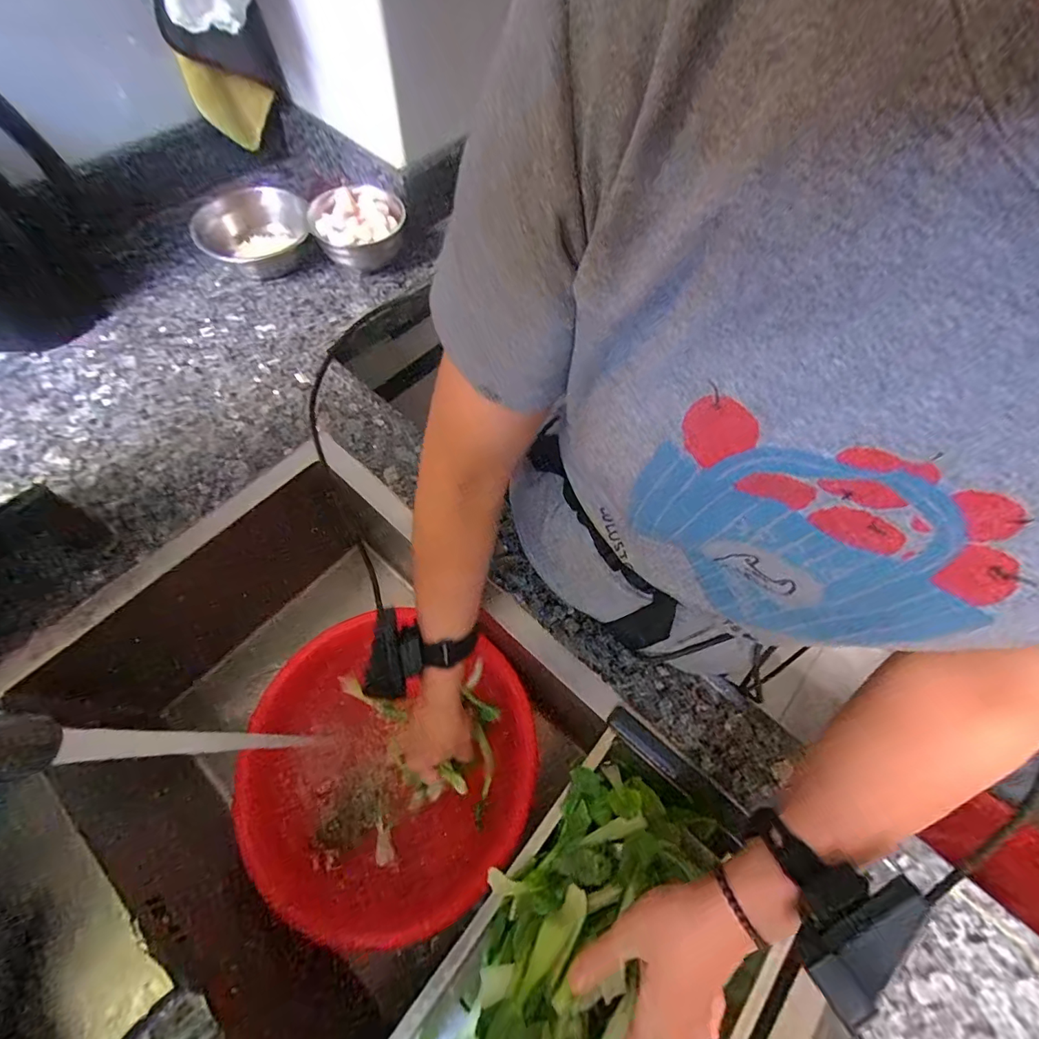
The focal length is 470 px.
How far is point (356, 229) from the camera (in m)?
0.614
